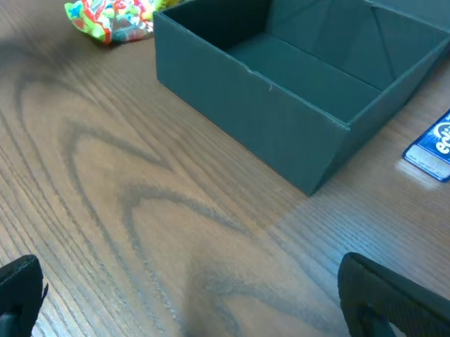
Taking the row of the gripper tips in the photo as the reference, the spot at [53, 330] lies below it.
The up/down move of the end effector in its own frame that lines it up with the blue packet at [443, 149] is 0.021m down.
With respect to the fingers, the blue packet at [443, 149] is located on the right.
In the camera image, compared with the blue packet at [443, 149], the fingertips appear lower.
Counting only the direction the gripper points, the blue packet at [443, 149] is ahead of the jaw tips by 0.169m.
